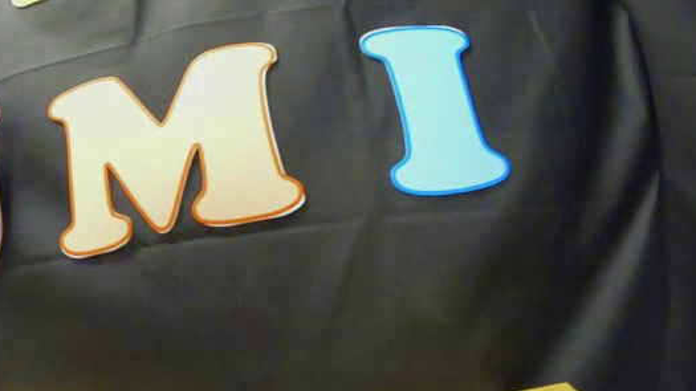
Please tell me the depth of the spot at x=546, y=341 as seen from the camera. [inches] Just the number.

23.1

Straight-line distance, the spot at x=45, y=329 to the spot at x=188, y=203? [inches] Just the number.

13.5

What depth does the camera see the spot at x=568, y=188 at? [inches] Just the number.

23.0

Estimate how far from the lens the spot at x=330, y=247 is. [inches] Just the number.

22.1

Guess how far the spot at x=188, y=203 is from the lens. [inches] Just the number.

21.9

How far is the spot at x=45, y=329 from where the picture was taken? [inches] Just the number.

20.6

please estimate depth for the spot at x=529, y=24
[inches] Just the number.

24.1

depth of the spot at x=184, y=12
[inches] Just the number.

24.4

